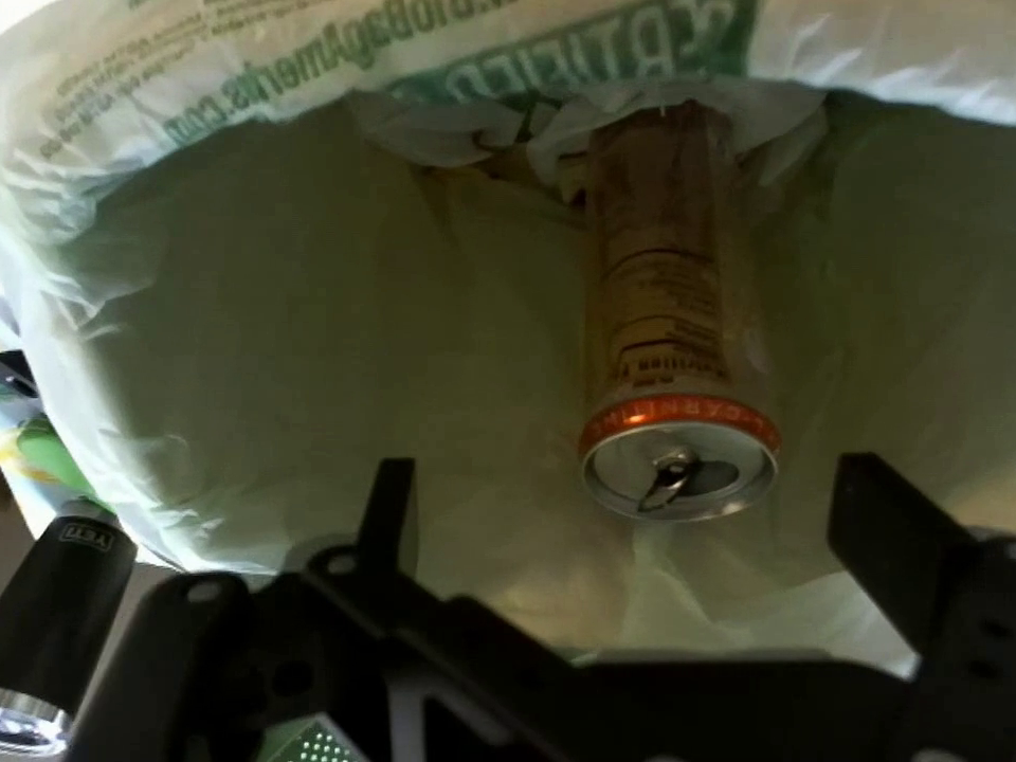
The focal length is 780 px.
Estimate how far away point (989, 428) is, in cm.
21.4
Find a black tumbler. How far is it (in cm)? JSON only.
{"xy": [5, 710], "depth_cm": 51.2}
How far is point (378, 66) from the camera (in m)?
0.12
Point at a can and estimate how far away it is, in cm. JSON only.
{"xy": [677, 446], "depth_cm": 20.8}
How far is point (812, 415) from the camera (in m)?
0.26
